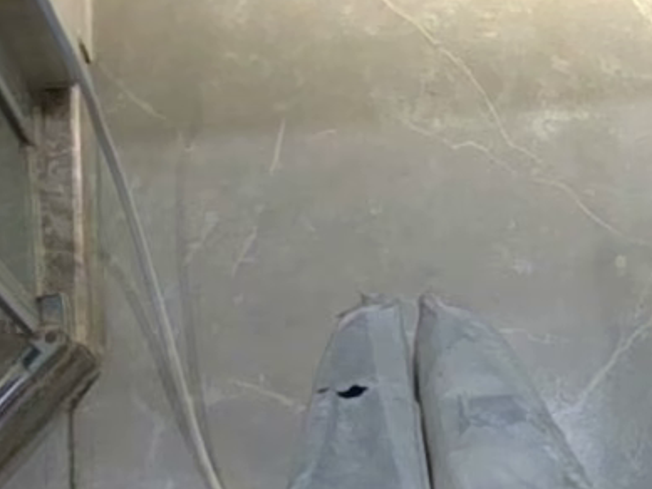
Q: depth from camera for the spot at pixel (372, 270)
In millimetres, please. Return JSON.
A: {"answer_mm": 655}
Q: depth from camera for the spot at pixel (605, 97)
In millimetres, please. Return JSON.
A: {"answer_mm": 696}
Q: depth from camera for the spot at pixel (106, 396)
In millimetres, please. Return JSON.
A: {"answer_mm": 621}
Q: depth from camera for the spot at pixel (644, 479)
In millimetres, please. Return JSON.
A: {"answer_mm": 606}
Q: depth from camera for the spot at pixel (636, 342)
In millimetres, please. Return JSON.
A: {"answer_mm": 636}
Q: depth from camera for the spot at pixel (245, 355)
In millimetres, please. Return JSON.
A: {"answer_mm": 634}
